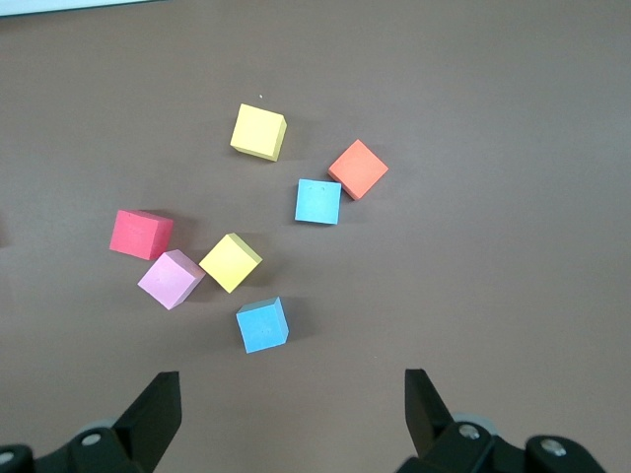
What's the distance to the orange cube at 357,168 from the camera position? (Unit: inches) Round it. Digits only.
21
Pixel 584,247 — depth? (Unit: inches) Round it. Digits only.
24
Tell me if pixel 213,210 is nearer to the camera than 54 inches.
Yes
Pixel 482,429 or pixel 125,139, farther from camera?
pixel 125,139
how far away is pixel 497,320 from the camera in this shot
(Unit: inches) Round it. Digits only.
24
